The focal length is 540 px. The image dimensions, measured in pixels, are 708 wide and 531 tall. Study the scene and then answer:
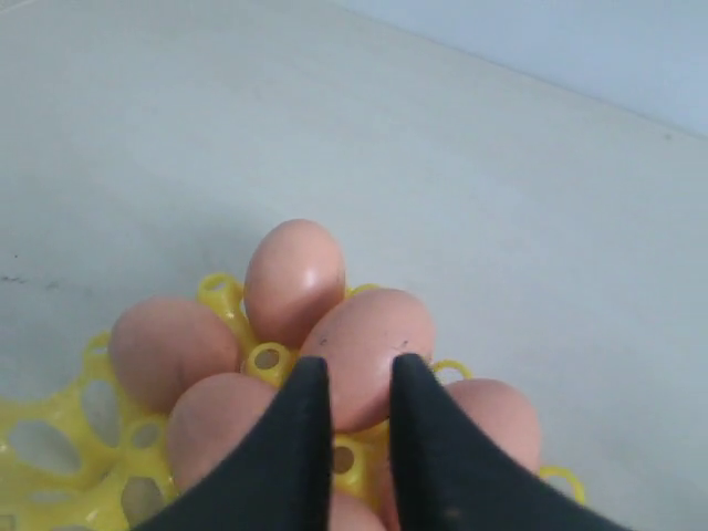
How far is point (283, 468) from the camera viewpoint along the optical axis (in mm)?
75

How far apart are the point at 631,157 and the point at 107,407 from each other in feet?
1.05

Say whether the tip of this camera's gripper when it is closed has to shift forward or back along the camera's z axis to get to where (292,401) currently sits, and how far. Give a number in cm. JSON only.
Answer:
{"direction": "back", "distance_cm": 2.5}

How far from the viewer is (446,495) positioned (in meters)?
0.07

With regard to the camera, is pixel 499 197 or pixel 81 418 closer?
pixel 81 418

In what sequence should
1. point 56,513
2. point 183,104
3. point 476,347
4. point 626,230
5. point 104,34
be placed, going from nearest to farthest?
point 56,513 → point 476,347 → point 626,230 → point 183,104 → point 104,34

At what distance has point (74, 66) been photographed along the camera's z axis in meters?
0.46

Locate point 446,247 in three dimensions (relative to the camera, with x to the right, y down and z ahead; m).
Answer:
(0.052, 0.002, 0.301)

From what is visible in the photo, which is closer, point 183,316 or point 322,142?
point 183,316

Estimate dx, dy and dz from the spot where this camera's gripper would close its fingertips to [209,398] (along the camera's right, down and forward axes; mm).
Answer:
(-45, 14, 49)

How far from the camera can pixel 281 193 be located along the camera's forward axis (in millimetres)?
338

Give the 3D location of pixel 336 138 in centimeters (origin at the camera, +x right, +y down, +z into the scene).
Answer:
(-1.0, -7.1, 37.1)

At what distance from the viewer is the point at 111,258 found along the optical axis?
1.014 ft

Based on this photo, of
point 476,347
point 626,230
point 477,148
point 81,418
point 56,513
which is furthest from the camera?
point 477,148

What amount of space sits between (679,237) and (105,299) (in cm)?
30.8

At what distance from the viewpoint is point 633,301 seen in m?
0.27

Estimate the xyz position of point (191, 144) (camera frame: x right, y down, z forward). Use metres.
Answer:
(-0.110, -0.068, 0.376)

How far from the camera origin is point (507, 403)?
0.17 meters

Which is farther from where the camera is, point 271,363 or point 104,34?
point 104,34

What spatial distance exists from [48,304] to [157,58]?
25.2 centimetres

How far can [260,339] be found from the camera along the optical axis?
22.5 centimetres

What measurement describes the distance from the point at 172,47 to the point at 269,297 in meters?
0.34

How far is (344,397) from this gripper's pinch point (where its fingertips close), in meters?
0.06

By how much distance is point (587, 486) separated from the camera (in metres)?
0.21

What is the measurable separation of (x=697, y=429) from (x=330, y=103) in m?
0.29

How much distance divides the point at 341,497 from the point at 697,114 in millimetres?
328

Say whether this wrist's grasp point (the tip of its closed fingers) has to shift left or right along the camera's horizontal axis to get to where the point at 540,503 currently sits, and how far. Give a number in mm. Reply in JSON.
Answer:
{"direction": "right", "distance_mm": 21}
